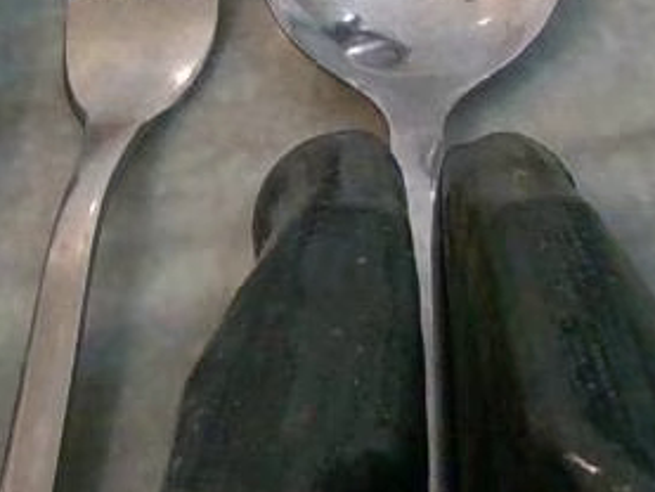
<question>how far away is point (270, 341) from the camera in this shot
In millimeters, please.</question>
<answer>That's 69 millimeters.</answer>
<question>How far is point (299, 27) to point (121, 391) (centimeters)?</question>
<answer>Approximately 5.0 centimeters.</answer>
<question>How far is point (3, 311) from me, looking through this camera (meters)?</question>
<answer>Close to 0.105 meters.</answer>
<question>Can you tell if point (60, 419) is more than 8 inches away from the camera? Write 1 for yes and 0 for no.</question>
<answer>0</answer>
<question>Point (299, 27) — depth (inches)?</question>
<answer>Approximately 4.7 inches.</answer>
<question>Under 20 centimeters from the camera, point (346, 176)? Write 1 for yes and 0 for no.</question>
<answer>1</answer>
